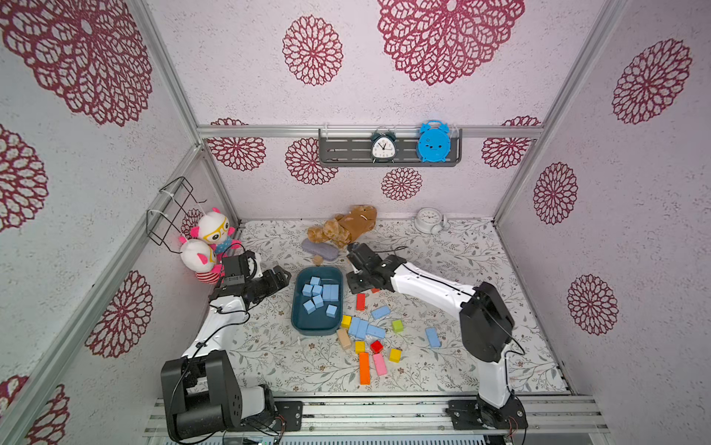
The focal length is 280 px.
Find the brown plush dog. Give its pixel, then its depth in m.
(341, 230), 1.063 m
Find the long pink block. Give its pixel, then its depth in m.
(381, 369), 0.833 m
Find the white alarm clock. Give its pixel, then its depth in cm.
(428, 220), 118.8 cm
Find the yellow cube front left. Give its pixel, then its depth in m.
(360, 347), 0.856 m
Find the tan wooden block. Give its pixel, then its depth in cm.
(343, 335), 88.4 cm
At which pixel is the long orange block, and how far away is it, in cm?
(365, 377), 81.3 cm
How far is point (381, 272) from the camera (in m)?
0.644
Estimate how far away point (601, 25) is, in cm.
72.3
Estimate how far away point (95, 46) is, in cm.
59.6
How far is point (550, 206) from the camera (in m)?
0.959
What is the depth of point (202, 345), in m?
0.464
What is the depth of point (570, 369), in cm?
87.3
